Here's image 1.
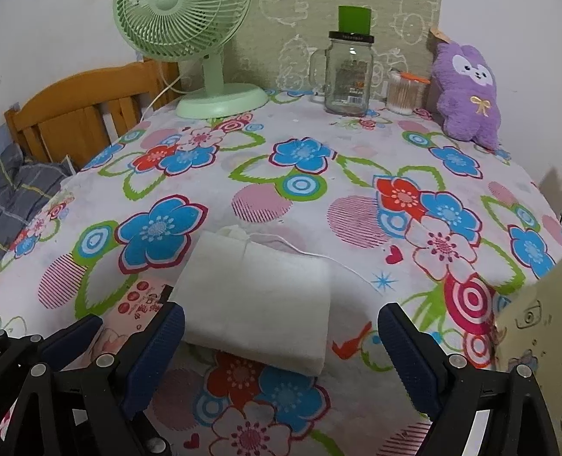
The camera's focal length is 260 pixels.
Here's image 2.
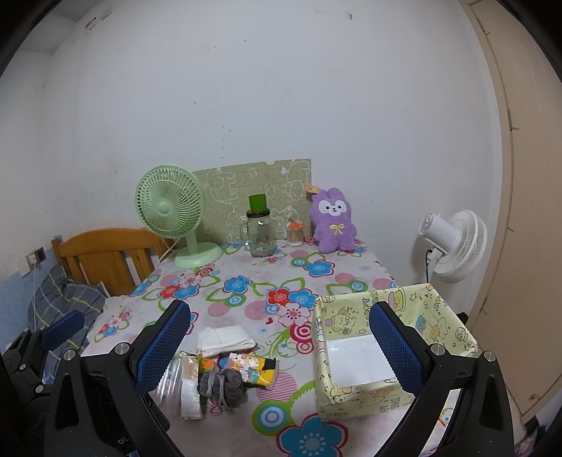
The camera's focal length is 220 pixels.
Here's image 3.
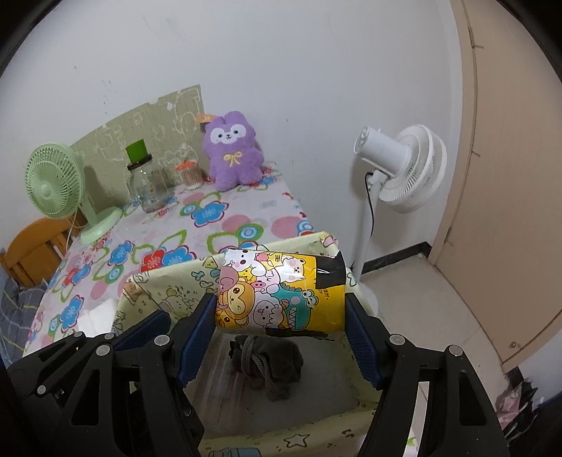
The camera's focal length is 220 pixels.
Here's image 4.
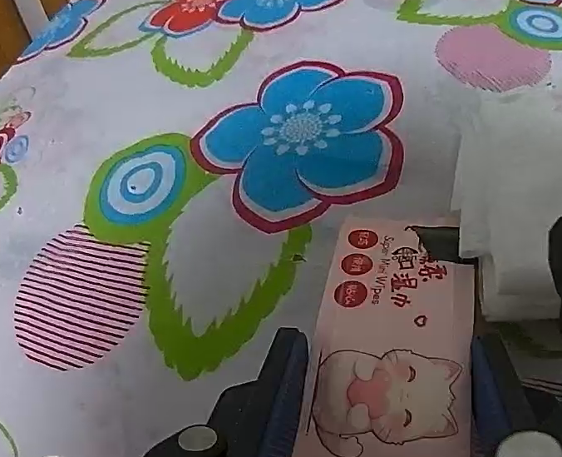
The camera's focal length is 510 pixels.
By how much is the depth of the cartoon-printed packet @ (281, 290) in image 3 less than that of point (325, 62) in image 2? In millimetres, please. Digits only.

444

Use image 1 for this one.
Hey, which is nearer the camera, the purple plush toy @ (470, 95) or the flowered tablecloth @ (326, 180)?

flowered tablecloth

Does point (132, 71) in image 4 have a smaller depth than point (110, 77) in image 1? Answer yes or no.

Yes.

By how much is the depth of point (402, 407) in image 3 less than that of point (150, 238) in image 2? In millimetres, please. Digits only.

718

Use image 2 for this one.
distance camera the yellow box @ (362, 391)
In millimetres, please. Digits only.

155

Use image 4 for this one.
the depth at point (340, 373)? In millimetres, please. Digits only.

117

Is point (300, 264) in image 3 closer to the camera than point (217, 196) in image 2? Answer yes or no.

Yes.

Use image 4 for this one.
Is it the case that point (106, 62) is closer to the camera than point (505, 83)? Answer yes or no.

No.

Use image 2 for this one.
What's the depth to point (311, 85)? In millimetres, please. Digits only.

595

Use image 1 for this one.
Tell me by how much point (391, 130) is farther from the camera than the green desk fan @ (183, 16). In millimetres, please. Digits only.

110

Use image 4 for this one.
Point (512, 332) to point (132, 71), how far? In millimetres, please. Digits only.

220

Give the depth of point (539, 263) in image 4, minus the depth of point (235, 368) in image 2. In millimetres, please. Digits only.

-155

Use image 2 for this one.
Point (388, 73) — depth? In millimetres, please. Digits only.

552

